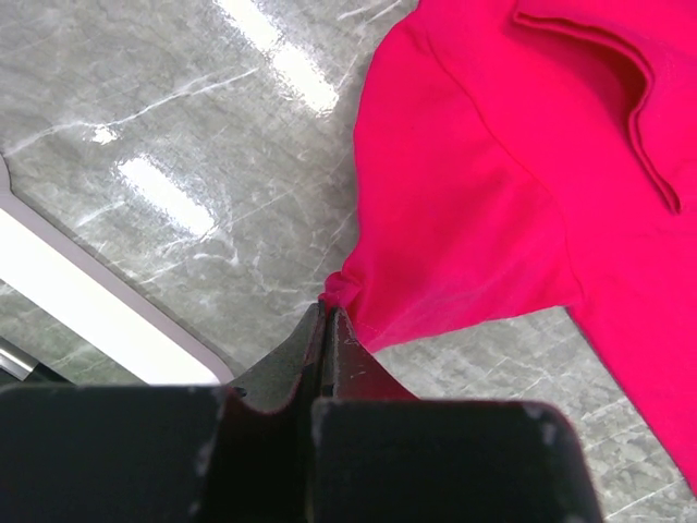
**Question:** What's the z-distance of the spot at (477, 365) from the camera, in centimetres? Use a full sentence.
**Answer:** In camera coordinates, the spot at (477, 365) has a depth of 28.7 centimetres.

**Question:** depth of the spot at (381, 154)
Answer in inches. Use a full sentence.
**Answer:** The distance from the camera to the spot at (381, 154) is 9.1 inches.

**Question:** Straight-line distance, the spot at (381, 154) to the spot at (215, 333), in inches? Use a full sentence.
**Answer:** The real-world distance between the spot at (381, 154) and the spot at (215, 333) is approximately 5.6 inches.

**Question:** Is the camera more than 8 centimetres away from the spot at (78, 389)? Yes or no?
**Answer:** No.

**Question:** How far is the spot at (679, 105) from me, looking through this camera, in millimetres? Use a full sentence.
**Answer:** From where the picture was taken, the spot at (679, 105) is about 251 millimetres away.

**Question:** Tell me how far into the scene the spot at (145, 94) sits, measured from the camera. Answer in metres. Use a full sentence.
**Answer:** Along the camera's viewing axis, the spot at (145, 94) is 0.212 metres out.

